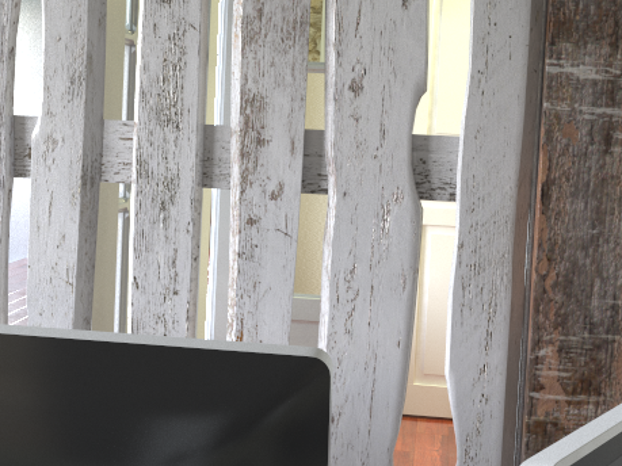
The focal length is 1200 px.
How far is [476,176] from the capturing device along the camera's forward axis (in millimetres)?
2165

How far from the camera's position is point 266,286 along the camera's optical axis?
223cm

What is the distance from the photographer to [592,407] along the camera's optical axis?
2140 mm

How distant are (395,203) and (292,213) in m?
0.19

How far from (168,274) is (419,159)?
51 cm

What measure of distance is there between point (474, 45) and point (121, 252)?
4.30ft

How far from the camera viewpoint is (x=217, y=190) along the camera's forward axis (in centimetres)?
449

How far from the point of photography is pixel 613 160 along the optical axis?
6.87 ft

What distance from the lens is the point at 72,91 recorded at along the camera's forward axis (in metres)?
2.23

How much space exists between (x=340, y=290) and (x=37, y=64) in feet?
30.1

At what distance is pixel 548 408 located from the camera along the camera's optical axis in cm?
215

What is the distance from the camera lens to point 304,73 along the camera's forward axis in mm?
2180

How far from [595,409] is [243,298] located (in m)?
0.66

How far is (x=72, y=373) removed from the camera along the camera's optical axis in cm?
108

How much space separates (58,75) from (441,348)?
3.74 m

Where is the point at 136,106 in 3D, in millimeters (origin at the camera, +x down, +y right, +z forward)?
(-237, -328, 2230)

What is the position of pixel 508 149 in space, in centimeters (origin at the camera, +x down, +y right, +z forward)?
(-15, 35, 216)

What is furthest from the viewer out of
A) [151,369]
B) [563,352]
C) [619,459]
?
[563,352]

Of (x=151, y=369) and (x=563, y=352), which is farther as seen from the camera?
(x=563, y=352)

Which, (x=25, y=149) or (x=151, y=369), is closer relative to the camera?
(x=151, y=369)

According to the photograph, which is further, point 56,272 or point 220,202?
point 220,202

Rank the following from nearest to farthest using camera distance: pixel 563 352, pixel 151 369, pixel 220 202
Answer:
1. pixel 151 369
2. pixel 563 352
3. pixel 220 202

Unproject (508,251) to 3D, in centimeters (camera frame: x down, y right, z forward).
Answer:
(3, 35, 217)
